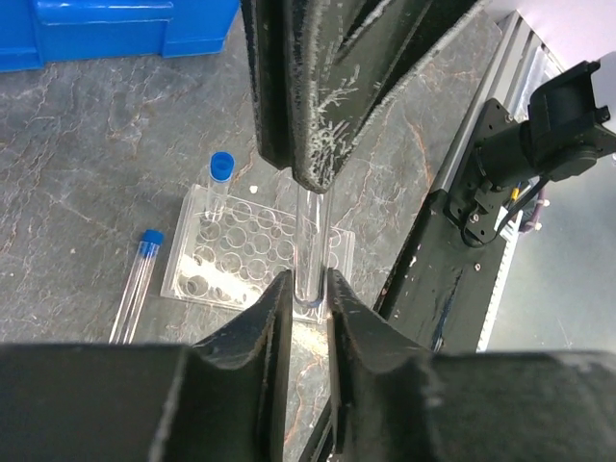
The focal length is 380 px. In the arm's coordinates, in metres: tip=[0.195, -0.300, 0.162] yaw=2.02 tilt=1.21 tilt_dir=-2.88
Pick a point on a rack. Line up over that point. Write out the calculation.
Rack: pixel (260, 255)
Spot straight below the gripper: (309, 279)
Gap right in the picture ≈ 0.028 m, ignoring height (the point only appears left of the landing spot because of the viewpoint)
Gap up in the picture ≈ 0.043 m
Picture right, in the arm's axes = (cos(yaw), sin(yaw)) = (cos(2.02), sin(2.02)) = (-0.434, 0.901)
Picture up, in the arm's axes = (-sin(yaw), cos(yaw)) = (-0.901, -0.434)
Move = gap right * picture right + gap up * picture up = 0.028 * (-0.434, 0.901) + 0.043 * (-0.901, -0.434) = (-0.051, 0.007) m
Goal = tip + move = (0.195, -0.300) + (-0.051, 0.007) = (0.144, -0.293) m
Length of the move = sqrt((-0.051)^2 + 0.007^2) = 0.051 m
Already lined up (within 0.02 m)? 0.051 >= 0.02, so no
